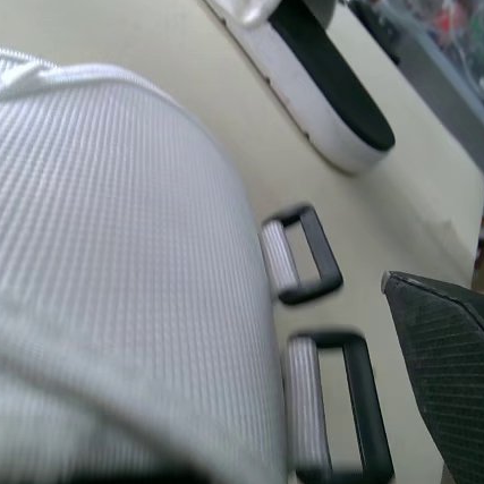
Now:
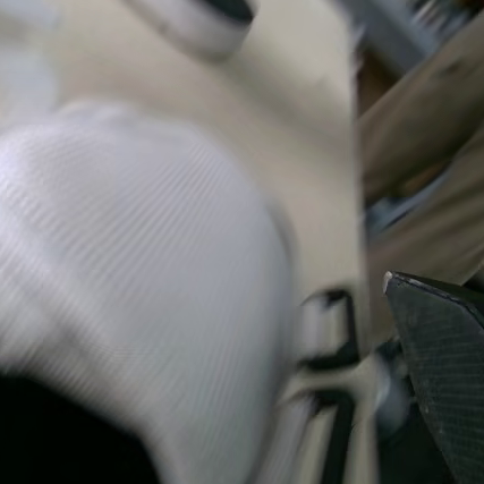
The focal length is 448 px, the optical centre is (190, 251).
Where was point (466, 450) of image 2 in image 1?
on the gripper
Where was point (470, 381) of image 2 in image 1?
on the gripper
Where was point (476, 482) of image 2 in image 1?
on the gripper
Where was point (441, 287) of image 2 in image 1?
on the gripper
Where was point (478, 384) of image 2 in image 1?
on the gripper
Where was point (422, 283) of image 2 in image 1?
on the gripper
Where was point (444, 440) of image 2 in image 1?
on the gripper
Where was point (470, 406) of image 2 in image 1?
on the gripper
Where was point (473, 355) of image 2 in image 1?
on the gripper
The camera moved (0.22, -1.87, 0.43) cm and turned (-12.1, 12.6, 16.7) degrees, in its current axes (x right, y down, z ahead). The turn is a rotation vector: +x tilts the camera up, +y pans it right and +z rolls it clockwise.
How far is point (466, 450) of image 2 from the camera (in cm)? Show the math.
Same point in image 1: it moves with the camera, so can't triangulate
Depth by eye ≈ 7.2 cm
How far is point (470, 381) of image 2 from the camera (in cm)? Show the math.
Same point in image 1: it moves with the camera, so can't triangulate
Depth by eye ≈ 7.1 cm
